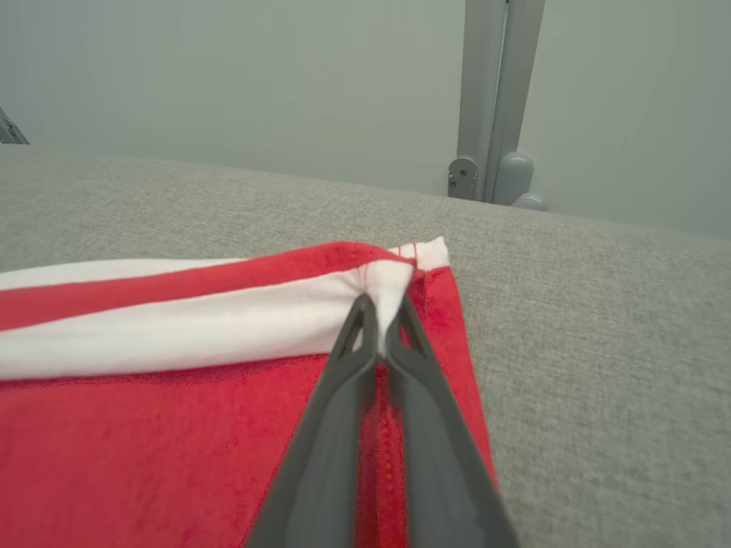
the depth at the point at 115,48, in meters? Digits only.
0.542
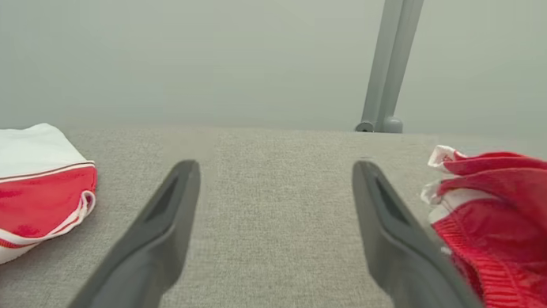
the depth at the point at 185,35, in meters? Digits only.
0.637
